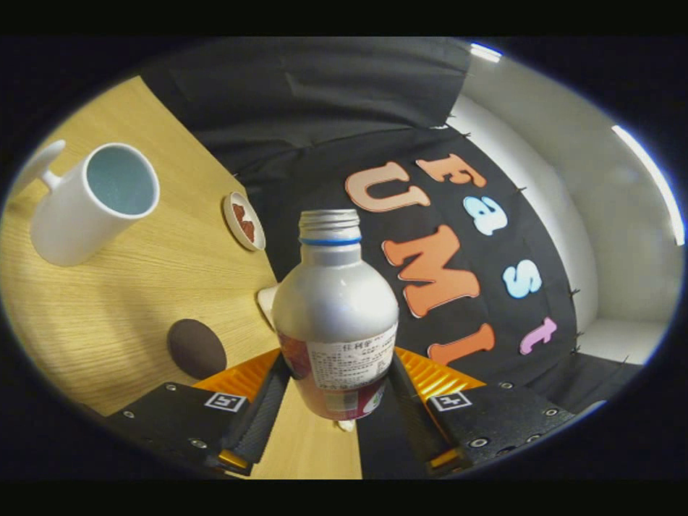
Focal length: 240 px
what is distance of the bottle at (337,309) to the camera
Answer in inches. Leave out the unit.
3.8

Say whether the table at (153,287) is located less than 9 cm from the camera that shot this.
No

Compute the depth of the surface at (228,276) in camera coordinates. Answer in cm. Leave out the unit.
45.6

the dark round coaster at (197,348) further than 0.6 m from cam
No

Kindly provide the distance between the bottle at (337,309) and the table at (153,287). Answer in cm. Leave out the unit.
25.2

